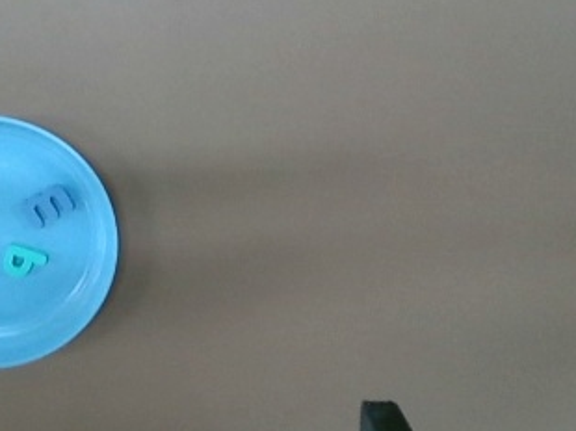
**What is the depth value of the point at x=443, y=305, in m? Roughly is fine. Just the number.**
0.65

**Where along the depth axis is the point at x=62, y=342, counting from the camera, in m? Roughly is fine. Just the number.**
0.55

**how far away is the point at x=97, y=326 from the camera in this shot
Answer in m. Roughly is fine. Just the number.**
0.59

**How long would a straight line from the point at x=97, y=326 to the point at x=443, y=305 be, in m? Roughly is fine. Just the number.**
0.29

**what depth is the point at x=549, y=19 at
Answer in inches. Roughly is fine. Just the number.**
24

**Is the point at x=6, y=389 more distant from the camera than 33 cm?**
Yes.

